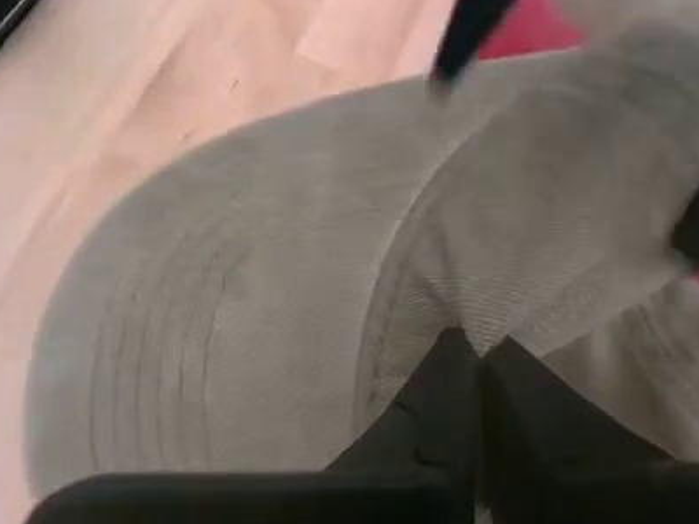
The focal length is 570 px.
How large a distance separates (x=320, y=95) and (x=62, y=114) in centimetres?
11.0

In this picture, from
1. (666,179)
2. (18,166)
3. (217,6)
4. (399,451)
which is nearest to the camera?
(399,451)

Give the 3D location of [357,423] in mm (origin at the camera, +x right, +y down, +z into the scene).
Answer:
(2, 33, 115)

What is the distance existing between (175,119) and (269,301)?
162mm

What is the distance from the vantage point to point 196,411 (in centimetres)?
12.5

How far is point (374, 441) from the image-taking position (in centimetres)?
6.4

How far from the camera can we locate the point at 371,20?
294 millimetres

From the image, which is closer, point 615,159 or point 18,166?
point 615,159

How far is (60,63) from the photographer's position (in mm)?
260

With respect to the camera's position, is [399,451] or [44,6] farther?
[44,6]

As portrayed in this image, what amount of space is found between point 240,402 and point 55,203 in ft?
0.528

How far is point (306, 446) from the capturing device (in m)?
0.117

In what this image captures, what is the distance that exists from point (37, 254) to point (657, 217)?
0.223m

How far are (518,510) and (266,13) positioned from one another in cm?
27.2

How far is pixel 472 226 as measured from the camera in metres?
0.118

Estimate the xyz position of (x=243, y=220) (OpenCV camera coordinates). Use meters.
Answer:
(-0.023, -0.009, 0.133)

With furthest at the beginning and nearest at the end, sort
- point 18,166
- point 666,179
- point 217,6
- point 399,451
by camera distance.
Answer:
point 217,6
point 18,166
point 666,179
point 399,451

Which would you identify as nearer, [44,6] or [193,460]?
[193,460]

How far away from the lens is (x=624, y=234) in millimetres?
109

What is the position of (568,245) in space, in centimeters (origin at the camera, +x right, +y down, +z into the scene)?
(4.5, -0.3, 11.2)

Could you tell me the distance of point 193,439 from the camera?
0.124 m

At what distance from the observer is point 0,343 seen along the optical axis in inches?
8.84

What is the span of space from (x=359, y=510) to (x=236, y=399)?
0.093m
